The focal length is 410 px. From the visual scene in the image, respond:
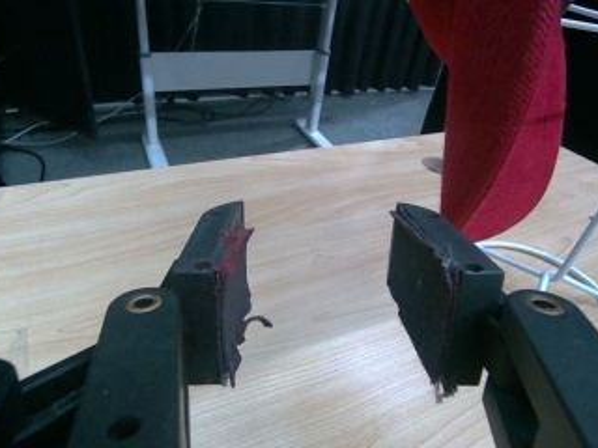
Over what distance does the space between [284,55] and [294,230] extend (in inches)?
56.91

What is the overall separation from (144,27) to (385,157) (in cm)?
121.1

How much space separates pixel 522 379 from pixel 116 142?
1842mm

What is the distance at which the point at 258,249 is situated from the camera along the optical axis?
0.35 meters

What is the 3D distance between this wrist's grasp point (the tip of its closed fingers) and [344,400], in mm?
168

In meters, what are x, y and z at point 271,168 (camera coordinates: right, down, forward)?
(-0.032, -0.064, 0.468)

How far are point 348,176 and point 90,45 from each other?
1.74m

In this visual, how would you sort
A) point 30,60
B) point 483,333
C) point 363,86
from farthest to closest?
point 363,86, point 30,60, point 483,333

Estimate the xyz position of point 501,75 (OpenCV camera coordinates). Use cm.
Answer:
(5.3, -3.9, 10.9)

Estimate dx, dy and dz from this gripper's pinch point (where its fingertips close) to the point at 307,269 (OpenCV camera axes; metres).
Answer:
(0.001, 0.031, 0.223)

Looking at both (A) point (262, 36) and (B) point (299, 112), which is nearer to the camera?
(A) point (262, 36)

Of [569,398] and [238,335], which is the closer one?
[569,398]

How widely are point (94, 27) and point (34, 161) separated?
650 millimetres

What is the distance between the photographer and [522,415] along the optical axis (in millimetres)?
66

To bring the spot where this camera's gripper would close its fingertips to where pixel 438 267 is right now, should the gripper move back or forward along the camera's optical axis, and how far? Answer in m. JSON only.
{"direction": "back", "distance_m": 0.034}

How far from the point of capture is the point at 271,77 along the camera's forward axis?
5.527 feet

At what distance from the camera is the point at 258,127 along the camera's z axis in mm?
1945

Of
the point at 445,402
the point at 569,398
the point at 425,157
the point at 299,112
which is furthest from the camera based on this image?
the point at 299,112

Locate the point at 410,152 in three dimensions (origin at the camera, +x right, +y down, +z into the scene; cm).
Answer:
(14.9, -9.7, 55.2)

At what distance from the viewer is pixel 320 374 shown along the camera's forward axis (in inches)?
10.17

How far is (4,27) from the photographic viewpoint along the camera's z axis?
1.37 metres

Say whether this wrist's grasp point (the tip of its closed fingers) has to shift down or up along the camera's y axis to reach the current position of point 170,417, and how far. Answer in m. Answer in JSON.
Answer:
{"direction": "down", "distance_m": 0.017}

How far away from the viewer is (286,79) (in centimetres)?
171.2

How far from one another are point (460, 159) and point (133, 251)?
284 mm

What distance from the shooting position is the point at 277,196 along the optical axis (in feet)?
1.38

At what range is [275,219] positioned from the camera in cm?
38.8
